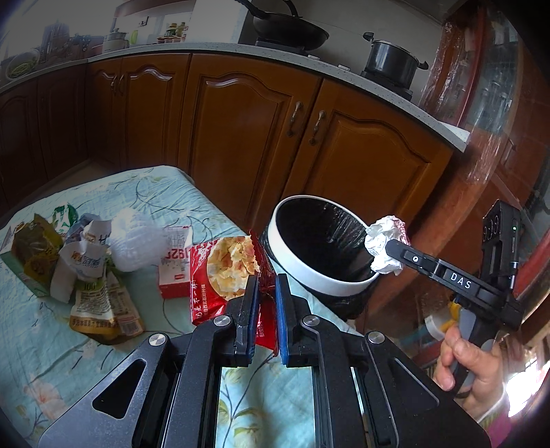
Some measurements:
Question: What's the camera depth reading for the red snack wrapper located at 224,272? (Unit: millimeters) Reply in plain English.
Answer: The red snack wrapper located at 224,272 appears at a camera distance of 127 millimetres.

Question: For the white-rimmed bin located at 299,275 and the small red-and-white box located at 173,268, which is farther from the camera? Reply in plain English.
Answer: Of the pair the white-rimmed bin located at 299,275 and the small red-and-white box located at 173,268, the one farther out is the white-rimmed bin.

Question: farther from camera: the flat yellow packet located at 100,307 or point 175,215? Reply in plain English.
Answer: Ranking the flat yellow packet located at 100,307 and point 175,215 by depth, the farther comes out as point 175,215.

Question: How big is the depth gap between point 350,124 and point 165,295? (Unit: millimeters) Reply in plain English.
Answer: The depth of point 350,124 exceeds that of point 165,295 by 310 millimetres.

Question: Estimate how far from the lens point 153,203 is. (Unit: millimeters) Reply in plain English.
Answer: The scene depth at point 153,203 is 307 millimetres.

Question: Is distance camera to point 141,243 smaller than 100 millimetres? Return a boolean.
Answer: False

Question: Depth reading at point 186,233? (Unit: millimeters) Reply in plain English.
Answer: The camera's distance to point 186,233 comes out to 246 millimetres.

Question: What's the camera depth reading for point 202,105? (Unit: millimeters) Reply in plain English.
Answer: Point 202,105 appears at a camera distance of 620 millimetres.

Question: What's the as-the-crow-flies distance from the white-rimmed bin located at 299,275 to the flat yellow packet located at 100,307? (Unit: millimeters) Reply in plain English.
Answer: Measured in 3D, the distance from the white-rimmed bin located at 299,275 to the flat yellow packet located at 100,307 is 233 millimetres.

